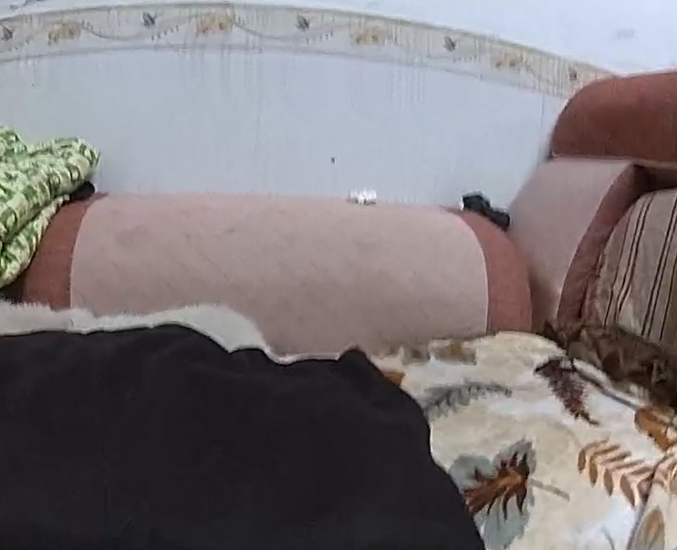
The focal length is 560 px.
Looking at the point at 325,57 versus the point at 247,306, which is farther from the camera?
the point at 325,57

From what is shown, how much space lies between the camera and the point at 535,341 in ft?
2.76

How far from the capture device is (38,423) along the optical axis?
0.865 ft

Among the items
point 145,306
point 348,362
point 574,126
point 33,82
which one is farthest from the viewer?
point 574,126

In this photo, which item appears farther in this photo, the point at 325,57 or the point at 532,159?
the point at 532,159

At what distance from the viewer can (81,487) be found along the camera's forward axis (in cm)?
23.7

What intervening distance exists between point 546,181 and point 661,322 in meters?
0.45

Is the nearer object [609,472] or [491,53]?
[609,472]

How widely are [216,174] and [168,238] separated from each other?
0.29 meters

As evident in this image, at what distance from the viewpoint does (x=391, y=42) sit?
1.08 m

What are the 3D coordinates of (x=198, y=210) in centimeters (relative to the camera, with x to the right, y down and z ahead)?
(-21.5, -10.5, 85.2)

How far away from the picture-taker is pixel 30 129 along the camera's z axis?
3.174 ft

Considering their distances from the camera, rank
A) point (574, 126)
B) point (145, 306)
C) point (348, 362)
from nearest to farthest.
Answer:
point (348, 362) → point (145, 306) → point (574, 126)

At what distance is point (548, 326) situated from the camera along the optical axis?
2.899 feet

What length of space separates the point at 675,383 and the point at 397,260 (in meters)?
0.44

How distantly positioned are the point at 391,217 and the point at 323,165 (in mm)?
235

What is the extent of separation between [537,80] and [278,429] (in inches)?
43.09

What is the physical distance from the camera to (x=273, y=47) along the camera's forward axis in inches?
40.92

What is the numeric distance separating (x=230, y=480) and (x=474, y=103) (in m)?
1.04

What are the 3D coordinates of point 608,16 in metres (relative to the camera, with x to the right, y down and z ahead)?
(0.631, -0.660, 1.150)

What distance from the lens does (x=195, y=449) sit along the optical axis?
0.909 feet

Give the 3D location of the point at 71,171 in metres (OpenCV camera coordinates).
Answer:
(-0.447, -0.193, 0.871)

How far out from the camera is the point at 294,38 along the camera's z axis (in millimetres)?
1044
